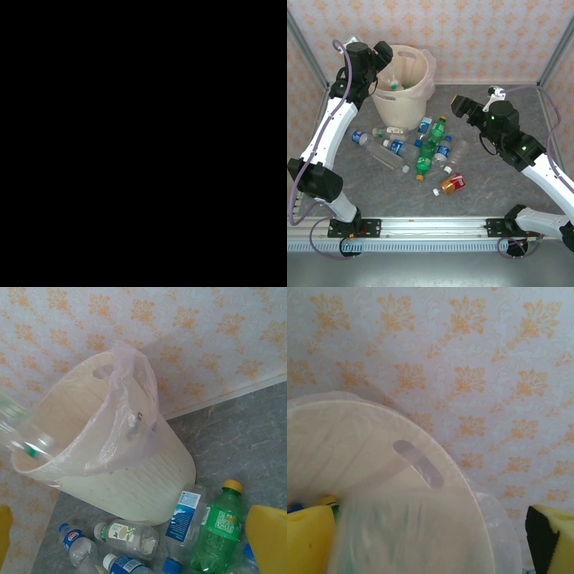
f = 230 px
Is 10 centimeters more than the distance from the fingertips to the thin liner bag at x=127, y=401?
No.
